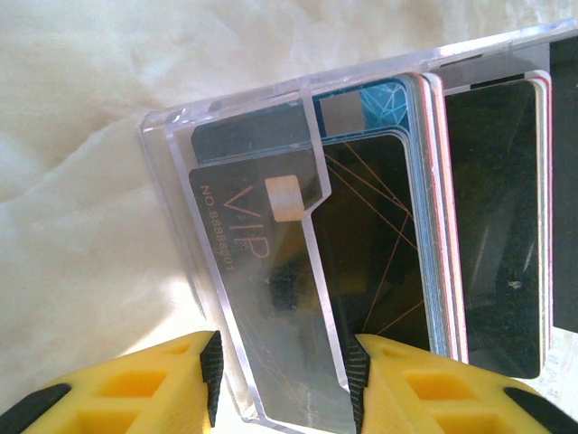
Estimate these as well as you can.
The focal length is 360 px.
i need the depth for pixel <21, 165> -> Roughly 0.077 meters.
Compute the depth of pixel <61, 358> in camera coordinates. -> About 0.086 meters.
I need to know if pixel <237, 418> is closer than 0.05 meters to the camera. Yes or no? -> no
